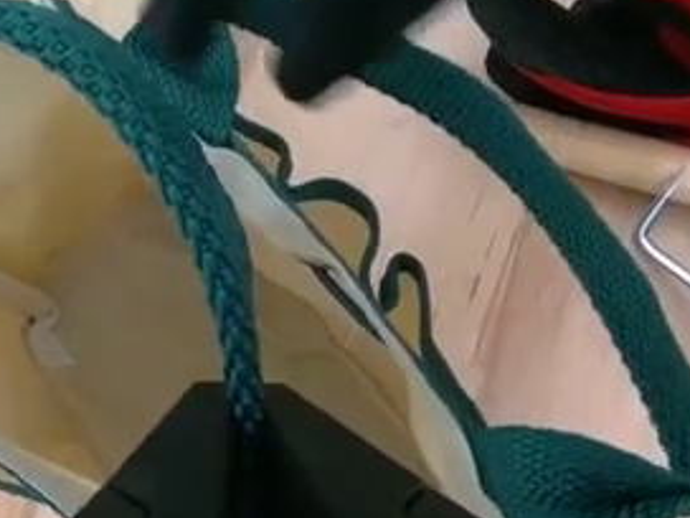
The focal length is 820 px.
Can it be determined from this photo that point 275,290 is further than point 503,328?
No

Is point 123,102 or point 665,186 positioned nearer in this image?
point 123,102

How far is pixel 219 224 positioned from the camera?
3.75 inches

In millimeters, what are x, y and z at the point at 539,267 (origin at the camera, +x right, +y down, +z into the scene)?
(65, 3, 306)

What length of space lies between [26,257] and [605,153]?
0.214 meters

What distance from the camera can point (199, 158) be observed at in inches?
3.89

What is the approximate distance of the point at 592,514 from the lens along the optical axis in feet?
0.472

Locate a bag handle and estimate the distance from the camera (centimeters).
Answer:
(201, 201), 9.4 centimeters

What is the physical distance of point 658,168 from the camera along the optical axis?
11.53 inches

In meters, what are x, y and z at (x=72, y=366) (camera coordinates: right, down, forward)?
(-0.049, 0.019, 0.141)

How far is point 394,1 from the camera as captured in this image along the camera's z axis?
0.361 ft

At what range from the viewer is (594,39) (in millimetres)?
280

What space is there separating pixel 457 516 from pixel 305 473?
15 mm

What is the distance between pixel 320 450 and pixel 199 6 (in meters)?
0.057

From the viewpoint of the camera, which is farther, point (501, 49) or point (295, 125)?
point (295, 125)

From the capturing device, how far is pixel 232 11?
0.105 meters

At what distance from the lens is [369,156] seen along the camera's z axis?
1.033ft
